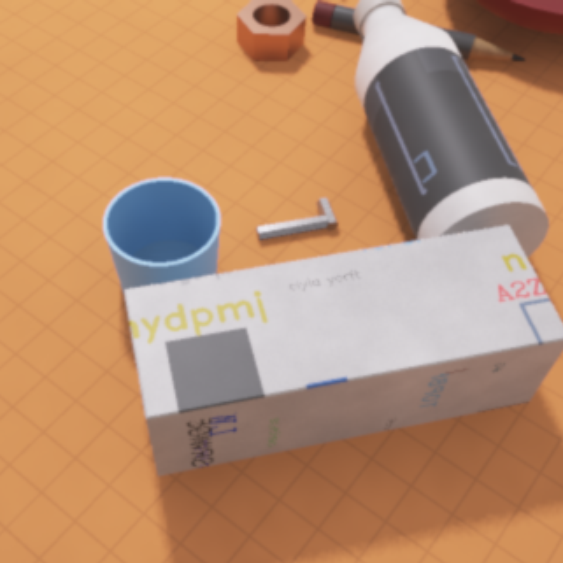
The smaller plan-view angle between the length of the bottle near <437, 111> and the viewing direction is 16 degrees.
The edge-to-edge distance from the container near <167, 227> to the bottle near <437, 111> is 10 cm.
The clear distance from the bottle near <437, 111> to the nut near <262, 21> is 3 cm.
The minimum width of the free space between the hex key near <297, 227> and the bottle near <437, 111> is 3 cm.
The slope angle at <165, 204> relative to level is 86 degrees.
